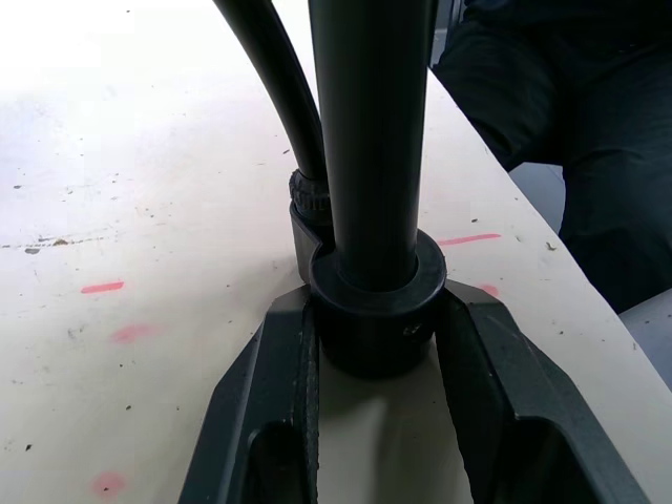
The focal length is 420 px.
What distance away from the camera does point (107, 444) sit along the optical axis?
8.5 centimetres

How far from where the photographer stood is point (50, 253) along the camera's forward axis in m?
0.124

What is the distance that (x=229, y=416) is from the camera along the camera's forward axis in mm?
61

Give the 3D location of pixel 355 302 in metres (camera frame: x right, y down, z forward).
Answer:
(0.004, 0.010, 0.078)

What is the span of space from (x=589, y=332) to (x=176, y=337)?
0.104 m

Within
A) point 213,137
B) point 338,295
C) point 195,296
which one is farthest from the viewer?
point 213,137

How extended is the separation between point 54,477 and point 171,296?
0.151 feet

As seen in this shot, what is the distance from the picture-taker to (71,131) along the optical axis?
17.4 cm

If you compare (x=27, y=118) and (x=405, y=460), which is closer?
(x=405, y=460)

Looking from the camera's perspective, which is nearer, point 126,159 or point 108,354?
point 108,354

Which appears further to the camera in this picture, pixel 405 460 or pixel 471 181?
pixel 471 181

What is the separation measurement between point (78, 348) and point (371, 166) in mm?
87

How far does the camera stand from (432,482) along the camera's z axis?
8.0 centimetres

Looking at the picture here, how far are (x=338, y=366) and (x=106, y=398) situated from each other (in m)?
0.053

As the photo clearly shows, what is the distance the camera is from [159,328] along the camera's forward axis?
10.5 centimetres

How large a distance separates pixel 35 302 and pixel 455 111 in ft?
0.557

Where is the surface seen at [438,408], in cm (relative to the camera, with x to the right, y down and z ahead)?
(2.3, 3.5, 9.0)

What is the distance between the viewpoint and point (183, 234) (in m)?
0.129

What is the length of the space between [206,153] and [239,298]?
74 millimetres

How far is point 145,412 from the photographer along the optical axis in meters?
0.090

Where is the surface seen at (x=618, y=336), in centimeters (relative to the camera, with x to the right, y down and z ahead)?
(7.2, 2.2, 10.2)

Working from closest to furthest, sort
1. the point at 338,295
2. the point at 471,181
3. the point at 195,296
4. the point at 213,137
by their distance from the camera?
1. the point at 338,295
2. the point at 195,296
3. the point at 471,181
4. the point at 213,137

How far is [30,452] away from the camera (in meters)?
0.085
